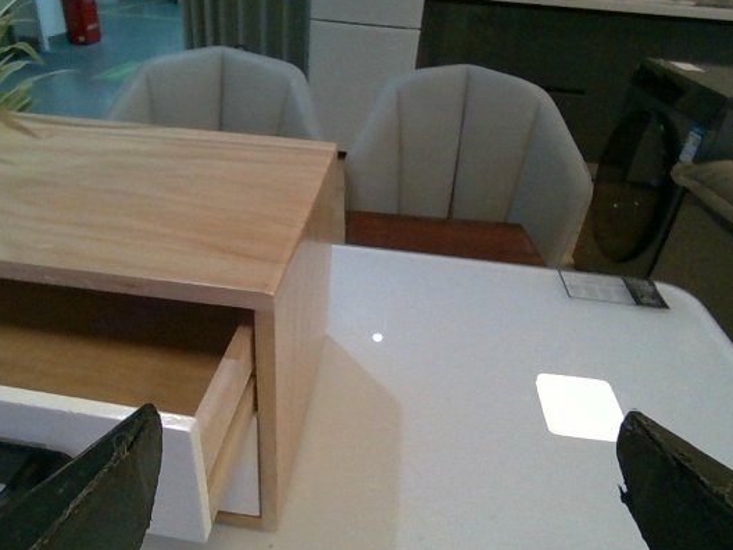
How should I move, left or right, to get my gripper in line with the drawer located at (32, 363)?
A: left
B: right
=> A
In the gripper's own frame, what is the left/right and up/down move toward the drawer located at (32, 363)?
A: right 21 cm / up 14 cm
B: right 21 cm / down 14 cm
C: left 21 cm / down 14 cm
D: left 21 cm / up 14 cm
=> C
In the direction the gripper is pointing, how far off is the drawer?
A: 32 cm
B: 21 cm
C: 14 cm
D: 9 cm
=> B
